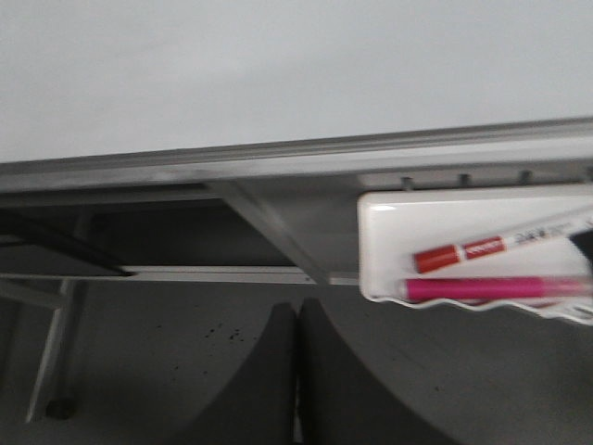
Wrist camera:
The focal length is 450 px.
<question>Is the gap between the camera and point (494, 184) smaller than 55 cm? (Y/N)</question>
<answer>Y.</answer>
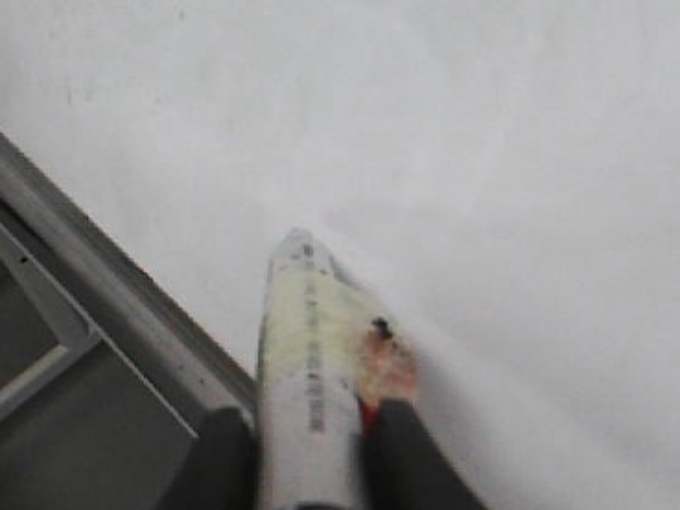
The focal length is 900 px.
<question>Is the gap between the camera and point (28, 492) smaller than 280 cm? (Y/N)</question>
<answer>Y.</answer>
